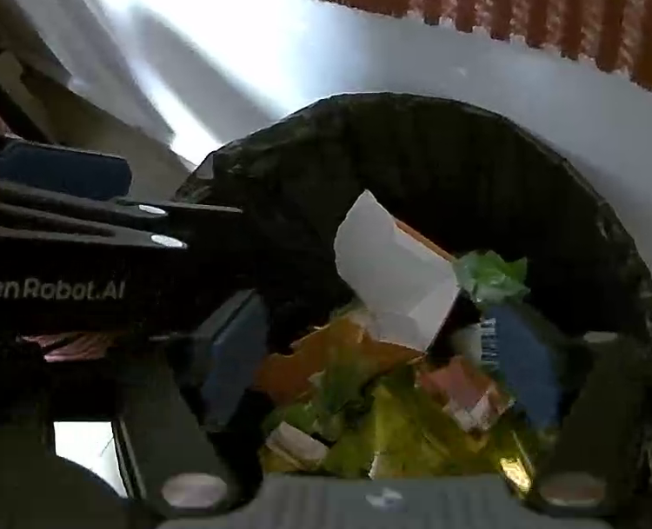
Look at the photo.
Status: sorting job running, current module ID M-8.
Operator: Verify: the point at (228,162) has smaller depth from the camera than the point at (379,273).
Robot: Yes
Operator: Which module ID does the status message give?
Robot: The status message gives module ID M-8.
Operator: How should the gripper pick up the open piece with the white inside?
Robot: Pinch one thin edge gently.
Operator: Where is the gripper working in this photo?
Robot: It is over an open bin with a black lining that stands on a shiny, pale grey surface.
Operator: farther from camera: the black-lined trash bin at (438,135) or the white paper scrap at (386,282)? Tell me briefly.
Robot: The farther one is the white paper scrap.
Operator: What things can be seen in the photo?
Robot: There is a black-lined bin holding crumpled green and yellow wrappers, an open white and orange carton piece and other scraps, with parts of a dark gripper in front.
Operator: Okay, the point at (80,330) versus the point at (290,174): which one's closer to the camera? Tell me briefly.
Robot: The nearer one is the point at (80,330).
